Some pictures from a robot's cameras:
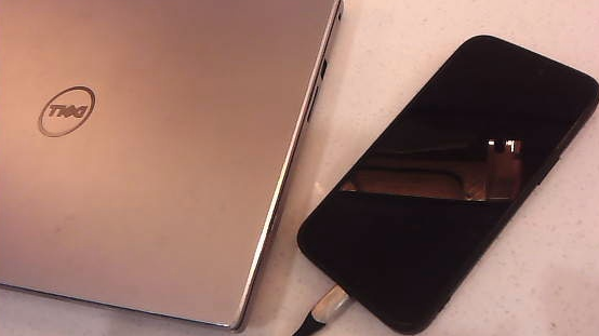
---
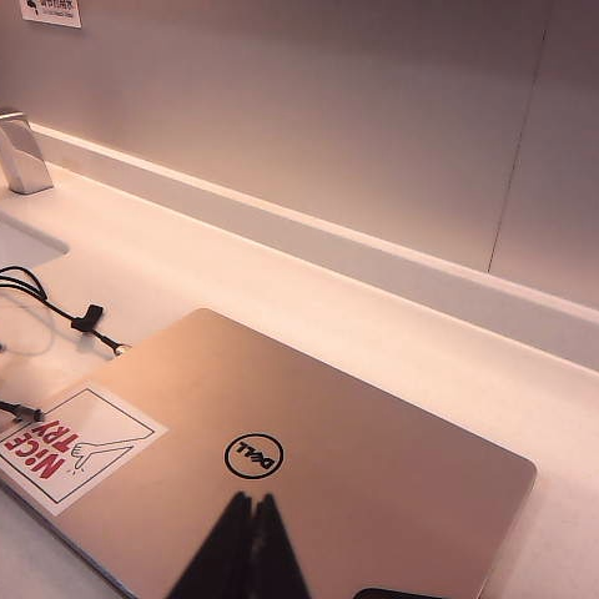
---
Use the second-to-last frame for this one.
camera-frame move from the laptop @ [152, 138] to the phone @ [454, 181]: 16.8 centimeters to the right, 2.5 centimeters down and 4.6 centimeters back
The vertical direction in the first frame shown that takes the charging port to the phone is up.
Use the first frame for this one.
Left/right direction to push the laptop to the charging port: right.
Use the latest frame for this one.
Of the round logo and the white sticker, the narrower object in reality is the round logo.
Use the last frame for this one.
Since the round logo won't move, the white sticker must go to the right in the image to meet it.
